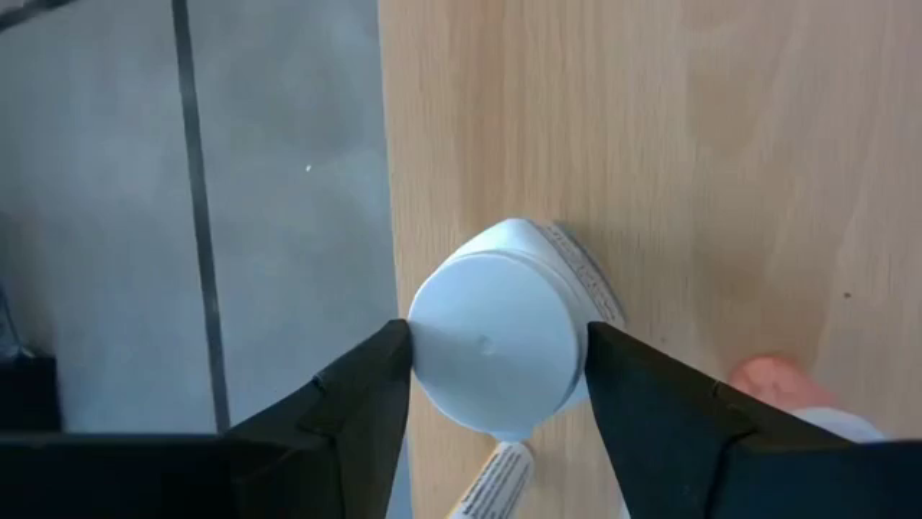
In gripper coordinates, the offset from the fingertips to the pink bottle @ (780, 388) is 8.8 cm to the right, 3.1 cm down and 2.6 cm forward.
Seen from the wrist camera, the white jar @ (496, 346) is offset from the fingertips by 0.3 cm to the left.
